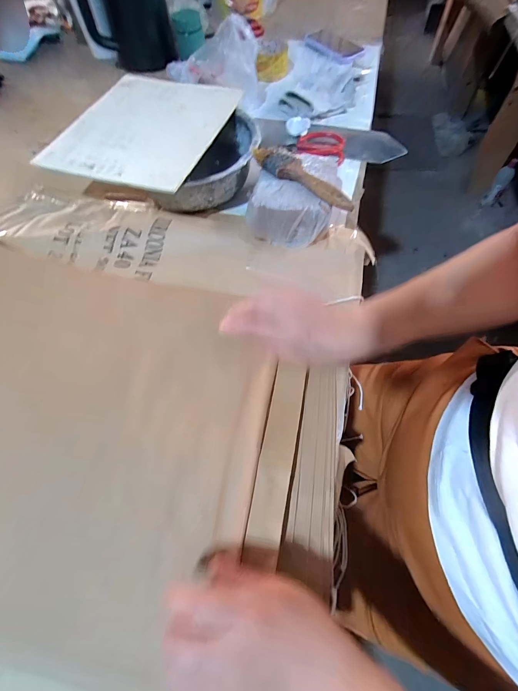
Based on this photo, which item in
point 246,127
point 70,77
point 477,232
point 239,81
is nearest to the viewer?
point 246,127

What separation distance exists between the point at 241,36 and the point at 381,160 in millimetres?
404

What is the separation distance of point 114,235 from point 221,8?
3.375 feet

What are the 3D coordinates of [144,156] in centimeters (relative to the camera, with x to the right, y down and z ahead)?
(-16.9, -28.0, 44.4)

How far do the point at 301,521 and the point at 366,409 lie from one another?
0.698ft

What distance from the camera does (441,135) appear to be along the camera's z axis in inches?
65.61

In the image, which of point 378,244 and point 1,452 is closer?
point 1,452

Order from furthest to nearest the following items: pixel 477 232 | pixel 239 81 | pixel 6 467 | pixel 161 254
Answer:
pixel 477 232 > pixel 239 81 > pixel 161 254 > pixel 6 467

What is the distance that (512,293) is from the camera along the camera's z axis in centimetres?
28.7

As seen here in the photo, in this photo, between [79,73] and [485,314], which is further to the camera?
[79,73]

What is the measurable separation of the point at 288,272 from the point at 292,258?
1.11 inches

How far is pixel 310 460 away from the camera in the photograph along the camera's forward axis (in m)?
0.305

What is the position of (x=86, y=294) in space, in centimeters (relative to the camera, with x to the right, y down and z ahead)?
(-24.5, -7.3, 42.5)

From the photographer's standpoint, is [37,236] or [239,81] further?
[239,81]

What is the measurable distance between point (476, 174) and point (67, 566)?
1812 millimetres

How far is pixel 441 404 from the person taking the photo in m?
0.336

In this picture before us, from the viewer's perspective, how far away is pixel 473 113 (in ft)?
5.362

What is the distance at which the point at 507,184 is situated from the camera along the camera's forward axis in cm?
124.5

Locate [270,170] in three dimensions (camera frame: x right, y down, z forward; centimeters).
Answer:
(1.7, -26.0, 44.5)

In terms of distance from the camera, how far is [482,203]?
1334 millimetres

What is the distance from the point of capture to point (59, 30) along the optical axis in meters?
0.888

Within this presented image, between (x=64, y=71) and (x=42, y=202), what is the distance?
59.2 centimetres

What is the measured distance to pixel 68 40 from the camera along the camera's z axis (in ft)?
2.864
